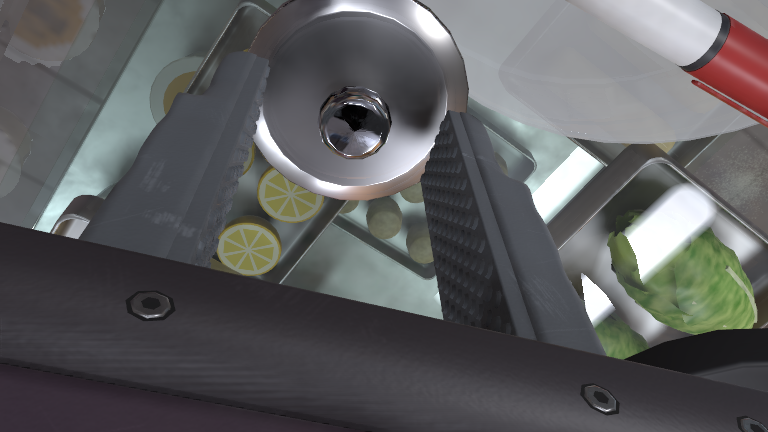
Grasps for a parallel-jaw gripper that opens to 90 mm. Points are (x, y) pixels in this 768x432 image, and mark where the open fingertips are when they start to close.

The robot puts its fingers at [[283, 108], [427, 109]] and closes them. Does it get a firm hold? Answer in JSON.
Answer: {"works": true}

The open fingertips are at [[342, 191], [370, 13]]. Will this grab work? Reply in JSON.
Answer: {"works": true}

